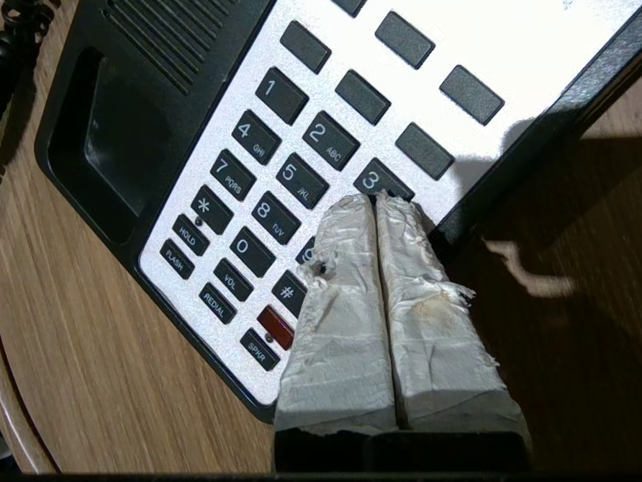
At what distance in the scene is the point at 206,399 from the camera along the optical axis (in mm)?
206

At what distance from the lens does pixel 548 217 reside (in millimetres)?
142

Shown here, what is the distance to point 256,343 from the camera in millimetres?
152

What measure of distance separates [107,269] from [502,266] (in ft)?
0.570

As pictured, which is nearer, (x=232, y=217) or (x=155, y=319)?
(x=232, y=217)

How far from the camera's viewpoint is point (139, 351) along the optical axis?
0.717ft

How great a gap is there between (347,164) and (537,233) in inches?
2.64

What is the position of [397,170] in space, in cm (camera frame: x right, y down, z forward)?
(1.9, -1.8, 11.8)

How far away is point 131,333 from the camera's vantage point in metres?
0.219

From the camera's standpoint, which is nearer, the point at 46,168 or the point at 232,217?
the point at 232,217

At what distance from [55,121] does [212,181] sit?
7.6 centimetres

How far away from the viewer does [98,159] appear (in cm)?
18.3

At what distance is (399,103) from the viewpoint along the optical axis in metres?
0.113

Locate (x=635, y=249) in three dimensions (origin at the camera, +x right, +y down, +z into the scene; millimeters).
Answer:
(93, 3, 134)

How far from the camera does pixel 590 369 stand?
5.71 inches

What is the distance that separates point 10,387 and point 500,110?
28.8 centimetres

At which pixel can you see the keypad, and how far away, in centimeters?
[273,193], 13.5 centimeters

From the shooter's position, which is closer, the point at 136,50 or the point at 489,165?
the point at 489,165
